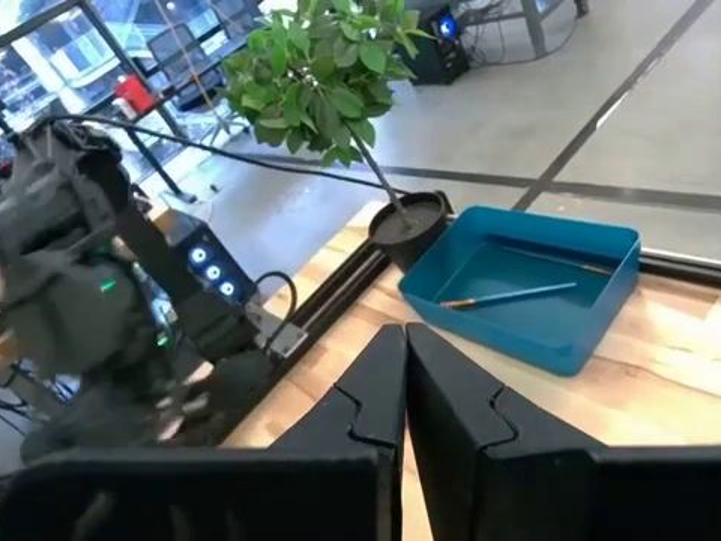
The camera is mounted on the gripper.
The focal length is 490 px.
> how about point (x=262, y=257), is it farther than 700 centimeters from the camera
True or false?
False
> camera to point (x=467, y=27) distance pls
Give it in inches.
About 137.7 inches.
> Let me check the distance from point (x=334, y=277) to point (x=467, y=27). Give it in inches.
129.8 inches or so.
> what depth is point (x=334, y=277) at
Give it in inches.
I'd say 33.1 inches.
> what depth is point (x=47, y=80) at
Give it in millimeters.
Roughly 3609 millimeters.
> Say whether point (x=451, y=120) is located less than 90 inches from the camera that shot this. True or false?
False
